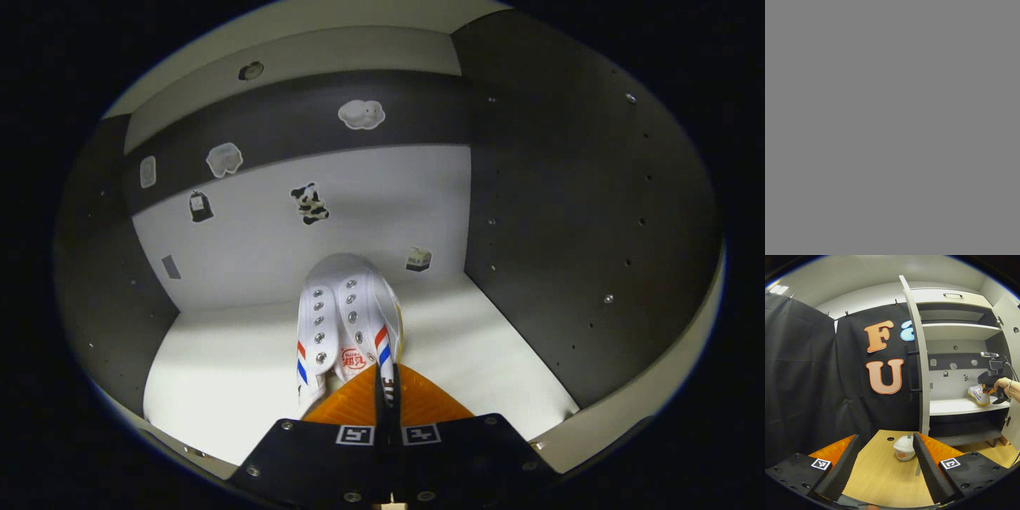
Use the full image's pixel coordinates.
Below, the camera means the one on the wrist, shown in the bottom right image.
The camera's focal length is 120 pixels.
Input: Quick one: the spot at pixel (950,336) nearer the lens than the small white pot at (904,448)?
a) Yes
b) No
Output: b)
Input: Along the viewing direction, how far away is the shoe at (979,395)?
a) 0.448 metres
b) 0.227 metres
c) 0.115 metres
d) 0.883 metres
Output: a)
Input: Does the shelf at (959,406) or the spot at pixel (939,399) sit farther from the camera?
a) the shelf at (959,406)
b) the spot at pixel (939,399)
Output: b)
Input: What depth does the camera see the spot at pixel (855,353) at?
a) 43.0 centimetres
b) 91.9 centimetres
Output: b)
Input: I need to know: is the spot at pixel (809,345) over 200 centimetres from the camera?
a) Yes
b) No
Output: b)
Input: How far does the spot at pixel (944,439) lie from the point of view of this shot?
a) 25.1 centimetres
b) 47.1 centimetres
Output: b)
